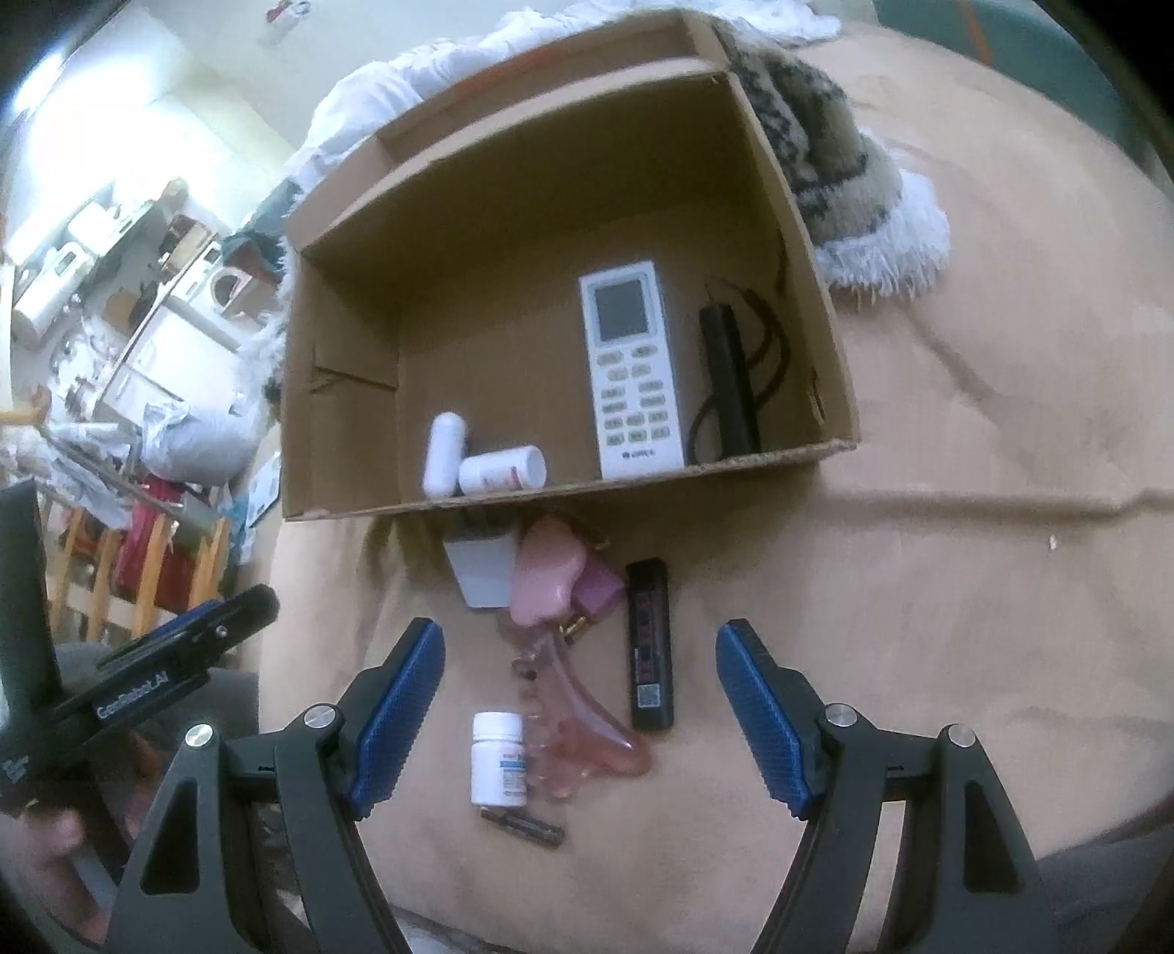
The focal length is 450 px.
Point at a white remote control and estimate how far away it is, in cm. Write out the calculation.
Pixel: (633, 395)
Edges: (591, 375), (672, 364)
Apparent size = sqrt((672 - 591)^2 + (375 - 364)^2) = 82 px
Real size ≈ 4.3 cm
Distance from the camera = focal length * real size / apparent size = 450 * 4.3 / 82 = 23.6 cm
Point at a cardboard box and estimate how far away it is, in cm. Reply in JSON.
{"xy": [446, 249], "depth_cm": 26.1}
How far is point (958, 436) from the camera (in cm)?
16.9
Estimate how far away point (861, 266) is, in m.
0.202
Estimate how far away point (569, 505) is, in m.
0.240
